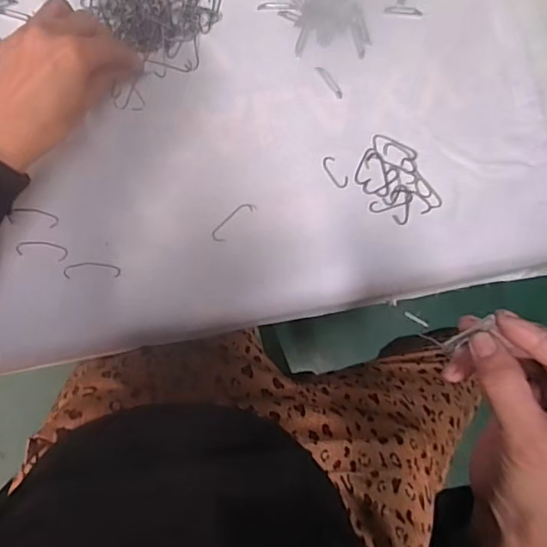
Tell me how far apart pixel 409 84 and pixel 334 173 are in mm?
101

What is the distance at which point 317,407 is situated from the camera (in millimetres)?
523

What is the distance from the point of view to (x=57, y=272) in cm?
42.0

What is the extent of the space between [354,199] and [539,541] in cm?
26.1

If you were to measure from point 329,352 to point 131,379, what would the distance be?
0.783 metres

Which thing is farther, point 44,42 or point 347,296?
point 347,296

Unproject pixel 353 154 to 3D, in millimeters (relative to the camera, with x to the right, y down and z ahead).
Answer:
(68, -102, 446)

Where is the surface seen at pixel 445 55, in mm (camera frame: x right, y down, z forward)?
(148, -189, 451)

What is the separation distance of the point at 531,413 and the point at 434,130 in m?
0.268

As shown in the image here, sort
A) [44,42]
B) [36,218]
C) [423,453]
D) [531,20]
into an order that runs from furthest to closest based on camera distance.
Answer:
[423,453]
[531,20]
[36,218]
[44,42]

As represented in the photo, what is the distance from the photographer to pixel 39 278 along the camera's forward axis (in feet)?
1.373

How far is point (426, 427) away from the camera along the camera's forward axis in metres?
0.584

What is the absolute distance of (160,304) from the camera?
0.432 metres

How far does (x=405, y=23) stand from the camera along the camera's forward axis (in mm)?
445

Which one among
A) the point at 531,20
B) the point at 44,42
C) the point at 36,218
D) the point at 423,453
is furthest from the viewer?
the point at 423,453

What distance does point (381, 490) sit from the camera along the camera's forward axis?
494mm

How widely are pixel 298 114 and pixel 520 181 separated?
19.8cm

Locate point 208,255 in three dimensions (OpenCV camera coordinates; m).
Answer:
(-0.054, -0.016, 0.435)

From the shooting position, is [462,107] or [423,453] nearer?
[462,107]

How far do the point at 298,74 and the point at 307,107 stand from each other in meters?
0.030

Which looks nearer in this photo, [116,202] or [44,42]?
[44,42]

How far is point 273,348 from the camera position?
34.60 inches

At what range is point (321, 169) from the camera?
44.4 centimetres
